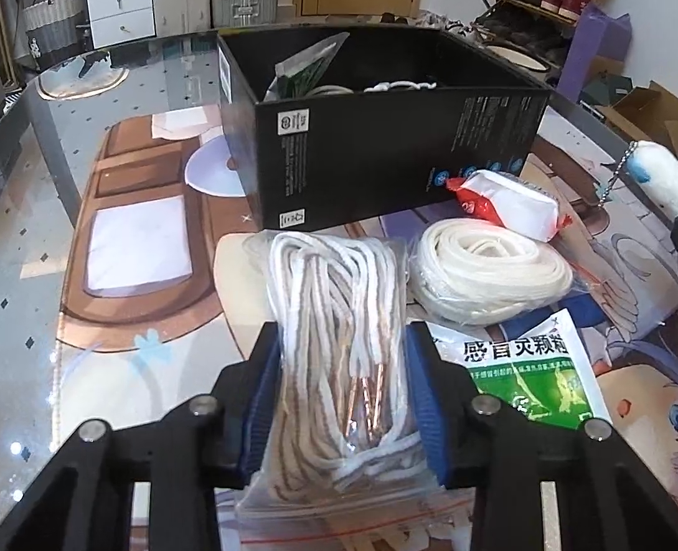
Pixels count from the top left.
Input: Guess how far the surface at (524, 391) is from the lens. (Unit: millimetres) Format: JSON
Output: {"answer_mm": 129}
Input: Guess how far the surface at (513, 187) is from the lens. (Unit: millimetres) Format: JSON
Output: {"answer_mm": 174}
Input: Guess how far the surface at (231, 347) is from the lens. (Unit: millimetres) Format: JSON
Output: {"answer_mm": 150}
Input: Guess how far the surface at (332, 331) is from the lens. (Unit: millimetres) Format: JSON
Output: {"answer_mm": 127}
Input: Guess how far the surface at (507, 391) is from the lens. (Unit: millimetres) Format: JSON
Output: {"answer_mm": 130}
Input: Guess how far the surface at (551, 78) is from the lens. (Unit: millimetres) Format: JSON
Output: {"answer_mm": 1295}
